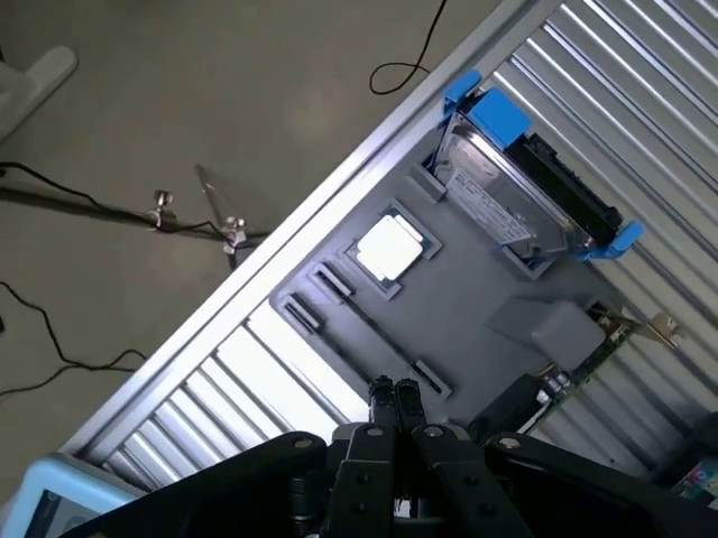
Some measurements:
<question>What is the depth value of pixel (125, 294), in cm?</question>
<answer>approx. 128.1 centimetres</answer>
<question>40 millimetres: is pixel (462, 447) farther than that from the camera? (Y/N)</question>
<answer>Y</answer>
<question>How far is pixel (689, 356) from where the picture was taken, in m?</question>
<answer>approx. 0.358 metres</answer>
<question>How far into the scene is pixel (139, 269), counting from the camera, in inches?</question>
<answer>approx. 50.4 inches</answer>
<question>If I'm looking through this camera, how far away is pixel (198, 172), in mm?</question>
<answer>approx. 1271 millimetres</answer>
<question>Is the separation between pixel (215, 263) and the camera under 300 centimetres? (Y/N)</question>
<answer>Y</answer>
